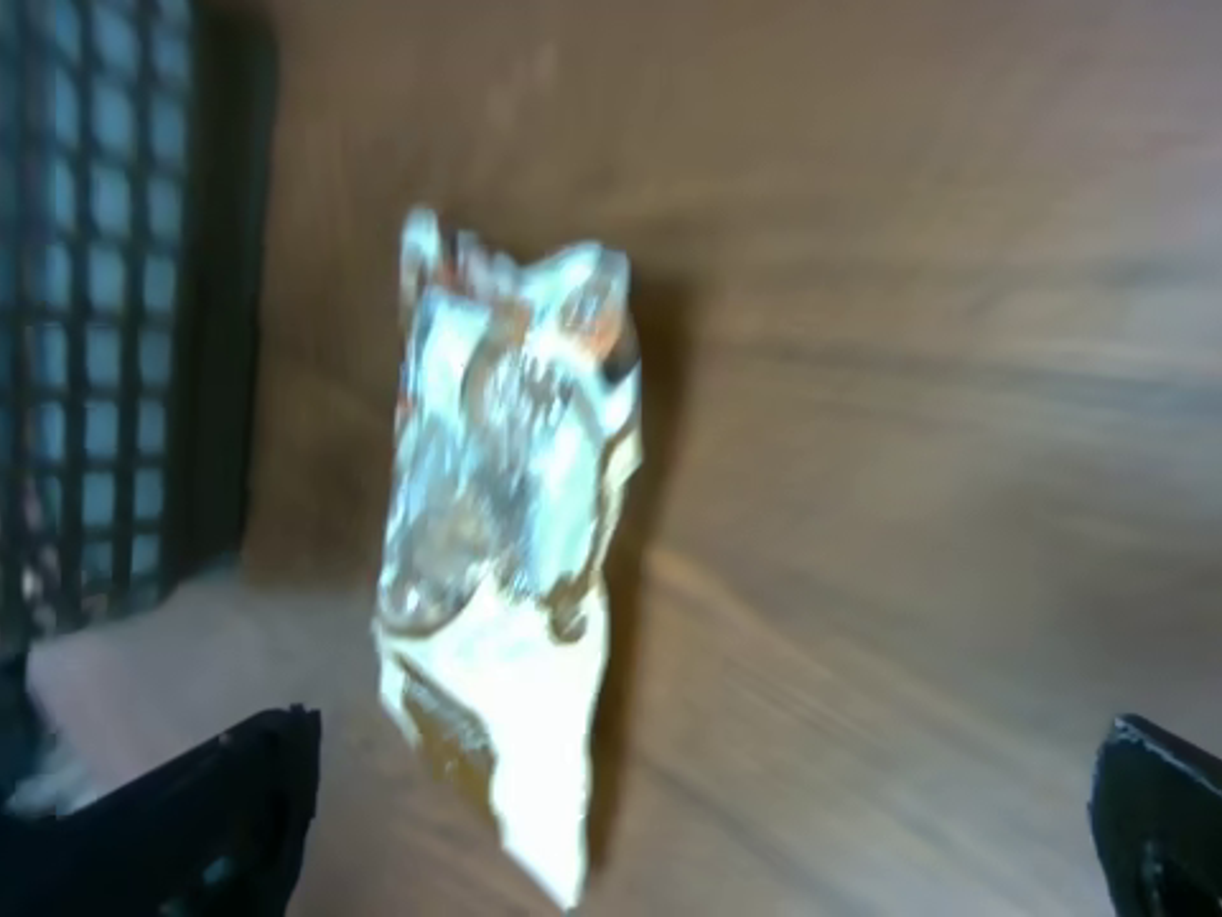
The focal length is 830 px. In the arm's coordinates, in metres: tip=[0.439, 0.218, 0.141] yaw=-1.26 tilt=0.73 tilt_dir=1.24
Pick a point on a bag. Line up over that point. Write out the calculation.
Bag: pixel (505, 510)
Spot straight below the gripper: (1032, 581)
Gap right in the picture ≈ -0.182 m
Gap up in the picture ≈ 0.010 m
Picture right, in the arm's axes = (cos(yaw), sin(yaw)) = (cos(-1.26), sin(-1.26)) = (0.306, -0.952)
Picture up, in the arm's axes = (-sin(yaw), cos(yaw)) = (0.952, 0.306)
Move = gap right × picture right + gap up × picture up = -0.182 × (0.306, -0.952) + 0.010 × (0.952, 0.306) = (-0.046, 0.176) m
Goal = tip + move = (0.439, 0.218) + (-0.046, 0.176) = (0.393, 0.394) m
Distance to move = √((-0.046)² + 0.176²) = 0.182 m
Lined up before moving (within 0.02 m)? 0.182 ≥ 0.02, so no
